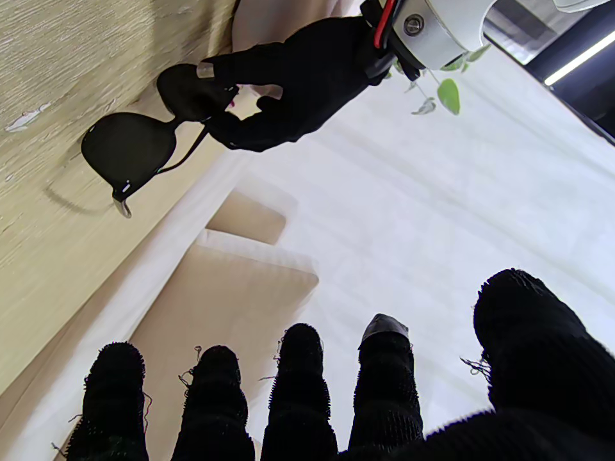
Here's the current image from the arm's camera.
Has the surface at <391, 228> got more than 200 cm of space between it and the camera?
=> No.
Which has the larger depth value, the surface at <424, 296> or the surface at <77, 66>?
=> The surface at <424, 296>.
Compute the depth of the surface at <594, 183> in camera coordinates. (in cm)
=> 102.3 cm.
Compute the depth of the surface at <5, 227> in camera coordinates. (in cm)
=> 22.0 cm.
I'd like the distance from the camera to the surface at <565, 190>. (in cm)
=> 96.0 cm.
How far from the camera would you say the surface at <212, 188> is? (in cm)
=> 61.1 cm.
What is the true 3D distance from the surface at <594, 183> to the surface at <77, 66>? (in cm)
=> 125.0 cm.
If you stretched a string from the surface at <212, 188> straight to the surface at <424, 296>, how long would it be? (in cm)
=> 43.2 cm.
